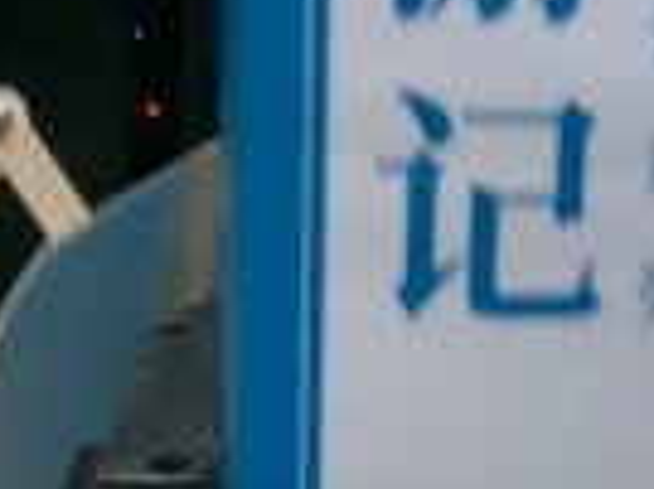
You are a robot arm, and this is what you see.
Input: What is the direct line distance between pixel (138,142) and pixel (607,447) in mm?
Output: Roughly 1493 mm.
Input: What is the direct line distance between pixel (99,152) and pixel (588,418) in mm?
Output: Roughly 1481 mm.
Input: What is the direct line distance between pixel (46,84) and pixel (583,428) in mm?
Output: Roughly 1486 mm.
Input: What's the camera's distance to pixel (607,447) in mm?
Output: Roughly 60 mm.
Input: Which is more close to camera, pixel (138,142) or pixel (94,292)?
Output: Pixel (94,292).
